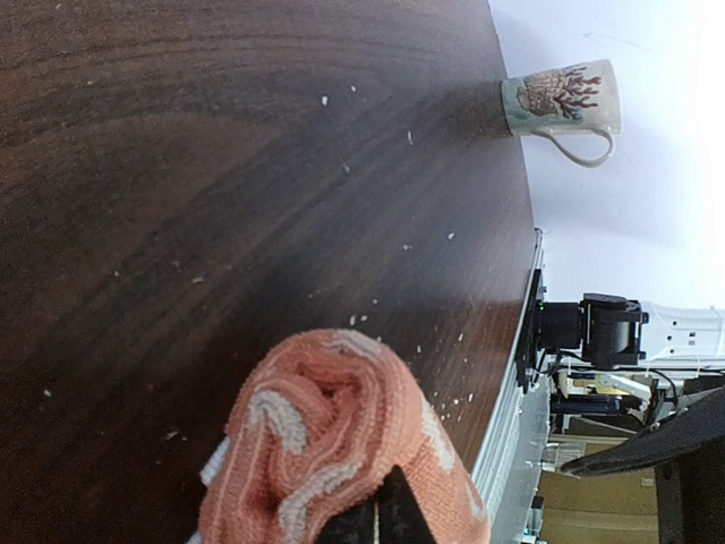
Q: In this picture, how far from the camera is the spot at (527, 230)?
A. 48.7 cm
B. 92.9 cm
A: A.
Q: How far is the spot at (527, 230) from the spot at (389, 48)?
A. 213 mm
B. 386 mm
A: B.
